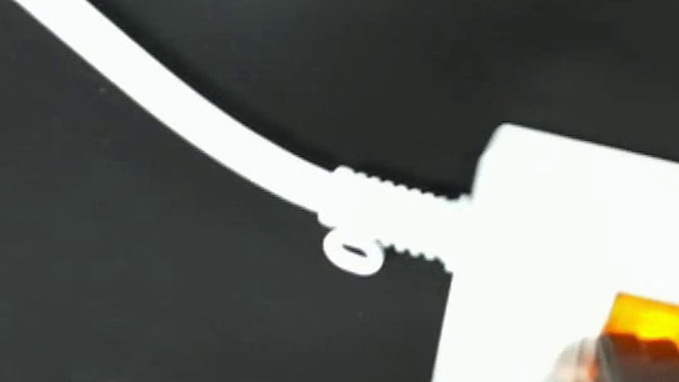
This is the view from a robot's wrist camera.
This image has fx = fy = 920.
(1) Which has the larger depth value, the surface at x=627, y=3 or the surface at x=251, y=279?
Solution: The surface at x=251, y=279.
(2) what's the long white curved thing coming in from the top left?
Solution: a thick white cable
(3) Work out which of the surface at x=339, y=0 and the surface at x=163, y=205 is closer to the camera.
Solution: The surface at x=339, y=0.
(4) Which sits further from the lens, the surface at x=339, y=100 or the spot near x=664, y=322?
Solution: The surface at x=339, y=100.
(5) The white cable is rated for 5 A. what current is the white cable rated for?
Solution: 5 A
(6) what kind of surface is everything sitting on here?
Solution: A plain, dark, nearly black flat surface.
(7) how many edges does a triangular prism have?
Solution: A triangular prism has nine edges.
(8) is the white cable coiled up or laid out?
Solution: laid out in a gentle curve
